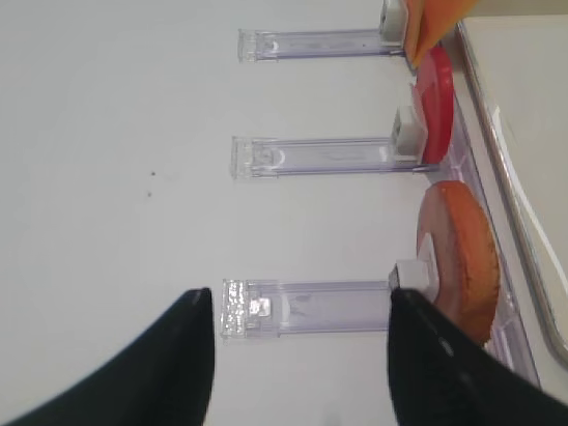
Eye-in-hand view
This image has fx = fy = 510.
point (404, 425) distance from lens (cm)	11
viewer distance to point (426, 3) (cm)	42
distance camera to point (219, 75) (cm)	46
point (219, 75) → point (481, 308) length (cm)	32
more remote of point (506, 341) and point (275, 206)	point (275, 206)
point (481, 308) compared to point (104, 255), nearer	point (481, 308)
